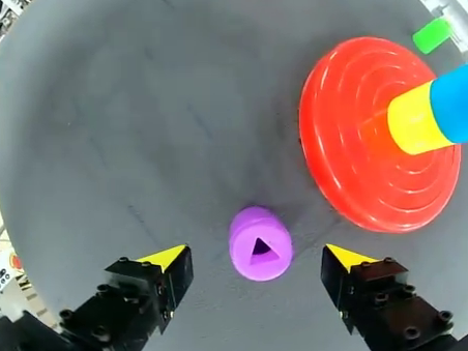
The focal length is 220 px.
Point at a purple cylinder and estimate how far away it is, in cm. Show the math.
Pixel: (259, 242)
Edge pixels: (229, 243), (291, 243)
Apparent span = 291 - 229 = 62 px
True span ≈ 3.0 cm
Distance = focal length × true span / apparent span = 220 × 3.0 / 62 = 10.6 cm
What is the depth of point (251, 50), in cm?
16.1
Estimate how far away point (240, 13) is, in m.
0.163
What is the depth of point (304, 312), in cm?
15.0
